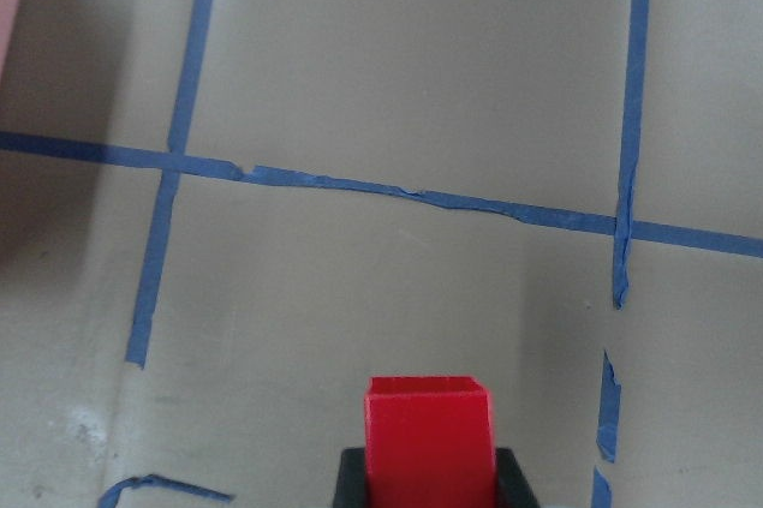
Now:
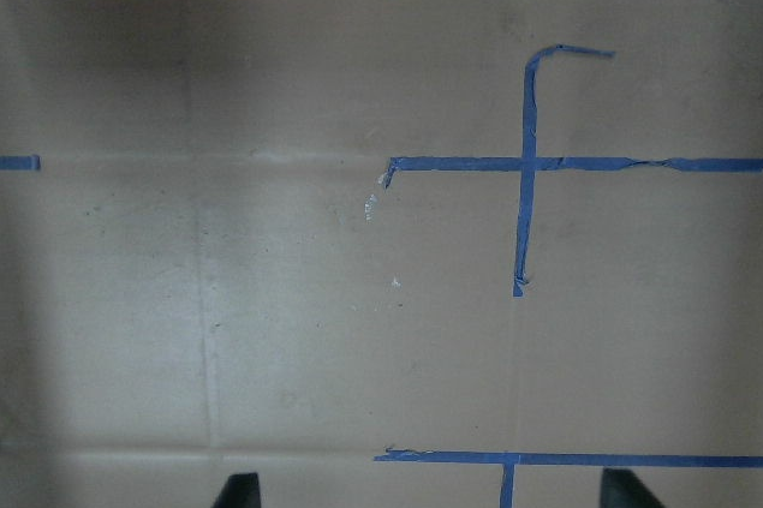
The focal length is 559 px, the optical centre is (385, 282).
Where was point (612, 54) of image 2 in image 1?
[230, 497]
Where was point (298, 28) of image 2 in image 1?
out of view
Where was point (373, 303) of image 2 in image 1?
out of view
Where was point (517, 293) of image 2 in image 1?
out of view
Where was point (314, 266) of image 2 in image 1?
out of view
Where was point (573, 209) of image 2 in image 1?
out of view
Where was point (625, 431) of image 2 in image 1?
out of view
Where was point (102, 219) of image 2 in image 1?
out of view
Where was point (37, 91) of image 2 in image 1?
out of view
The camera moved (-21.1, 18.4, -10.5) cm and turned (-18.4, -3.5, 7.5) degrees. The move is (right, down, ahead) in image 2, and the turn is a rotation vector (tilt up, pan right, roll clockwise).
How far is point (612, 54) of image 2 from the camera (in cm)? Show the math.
In image 1: (230, 497)
Lens distortion: small
Corrected for the turn = (230, 497) rotated by (18.4, 3.5, -7.5) degrees = (291, 321)
Parallax in x = 291 - 612 = -321 px
Pixels from centre = 291 - 385 = -94 px
Depth = (focal length * move right - pixels from centre * move ahead) / parallax = (559 * (-21.1) - (-94) * (-10.5)) / (-321) = (-11794.9 - 987) / (-321) = -12781.9 / (-321) = 39.8 cm
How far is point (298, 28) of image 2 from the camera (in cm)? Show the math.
In image 1: out of view, so can't triangulate
Depth ≈ 40.3 cm
